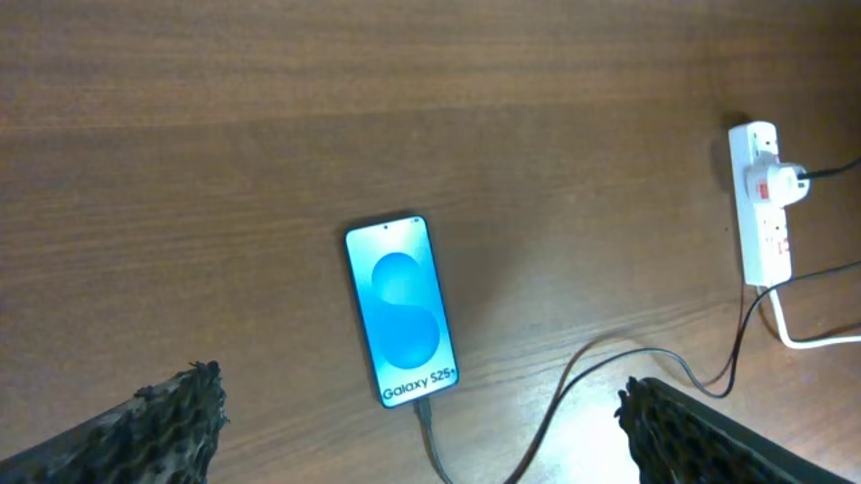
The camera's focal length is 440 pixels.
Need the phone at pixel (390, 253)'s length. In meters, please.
Estimated 0.156m.
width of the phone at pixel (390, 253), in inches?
2.9in, roughly.
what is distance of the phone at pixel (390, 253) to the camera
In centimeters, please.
It's 37.7cm away.
